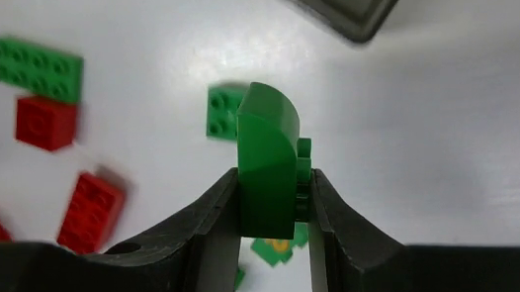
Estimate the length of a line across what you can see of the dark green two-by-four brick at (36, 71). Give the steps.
Real size ≈ 3.2 cm
Edges: (31, 91), (43, 46)
Size in pixels = √((43 − 31)² + (91 − 46)²) = 47 px
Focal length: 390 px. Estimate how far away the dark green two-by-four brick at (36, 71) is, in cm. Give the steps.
Depth = focal length × real size ÷ size in pixels = 390 × 3.2 ÷ 47 = 26.6 cm
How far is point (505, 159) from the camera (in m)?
0.22
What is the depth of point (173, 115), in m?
0.26
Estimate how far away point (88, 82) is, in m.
0.27
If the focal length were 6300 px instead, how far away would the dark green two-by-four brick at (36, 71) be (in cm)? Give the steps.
Depth = focal length × real size ÷ size in pixels = 6300 × 3.2 ÷ 47 = 428.9 cm
